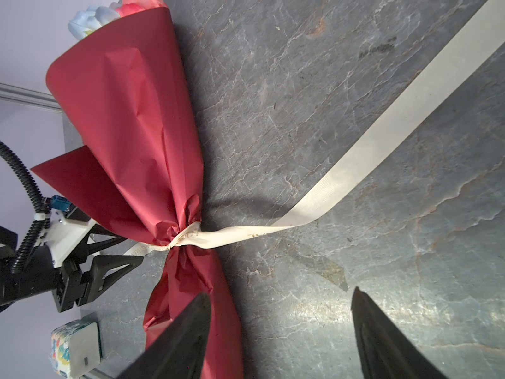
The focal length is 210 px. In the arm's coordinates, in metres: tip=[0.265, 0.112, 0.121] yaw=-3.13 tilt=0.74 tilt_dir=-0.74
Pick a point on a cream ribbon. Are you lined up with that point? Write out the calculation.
Cream ribbon: pixel (502, 16)
Where the gripper would land if it went straight down: (347, 244)
Offset right in the image ≈ 0.098 m
Offset up in the image ≈ 0.148 m
Image right, in the arm's axes = (cos(yaw), sin(yaw)) = (cos(-3.13), sin(-3.13)) = (-1.000, -0.012)
Image up, in the arm's axes = (-sin(yaw), cos(yaw)) = (0.012, -1.000)
Move = offset right × image right + offset up × image up = 0.098 × (-1.000, -0.012) + 0.148 × (0.012, -1.000) = (-0.096, -0.149) m
New position = tip + move = (0.265, 0.112) + (-0.096, -0.149) = (0.169, -0.037) m
Distance to move = √((-0.096)² + (-0.149)²) = 0.177 m
Lined up (within 0.02 m)? 0.177 ≥ 0.02, so no
